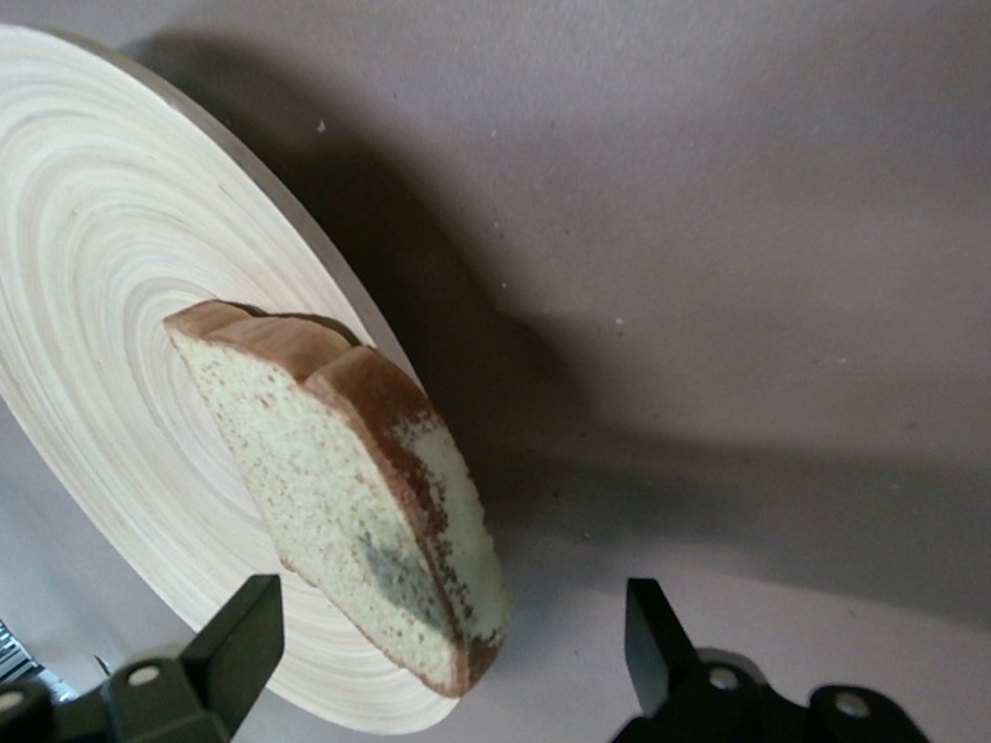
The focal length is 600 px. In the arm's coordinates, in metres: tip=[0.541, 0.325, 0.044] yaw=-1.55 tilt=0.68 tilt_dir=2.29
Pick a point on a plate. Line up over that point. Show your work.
Plate: pixel (140, 212)
Where the gripper would land: (459, 592)
Error right in the image ≈ -0.145 m
Error up in the image ≈ 0.080 m
Image right, in the arm's axes = (cos(yaw), sin(yaw)) = (cos(-1.55), sin(-1.55)) = (0.021, -1.000)
Image up, in the arm's axes = (-sin(yaw), cos(yaw)) = (1.000, 0.021)
Move = error right · image right + error up · image up = -0.145 · (0.021, -1.000) + 0.080 · (1.000, 0.021) = (0.077, 0.147) m
New position = tip + move = (0.541, 0.325) + (0.077, 0.147) = (0.618, 0.472) m
Length of the move = √(0.077² + 0.147²) = 0.166 m
Lined up already (within 0.02 m)? 0.166 ≥ 0.02, so no
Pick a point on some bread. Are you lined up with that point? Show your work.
Bread: pixel (349, 460)
Where the gripper would land: (459, 592)
Error right in the image ≈ -0.018 m
Error up in the image ≈ 0.048 m
Image right, in the arm's axes = (cos(yaw), sin(yaw)) = (cos(-1.55), sin(-1.55)) = (0.021, -1.000)
Image up, in the arm's axes = (-sin(yaw), cos(yaw)) = (1.000, 0.021)
Move = error right · image right + error up · image up = -0.018 · (0.021, -1.000) + 0.048 · (1.000, 0.021) = (0.048, 0.019) m
New position = tip + move = (0.541, 0.325) + (0.048, 0.019) = (0.589, 0.344) m
Length of the move = √(0.048² + 0.019²) = 0.052 m
Lined up (within 0.02 m)? 0.052 ≥ 0.02, so no
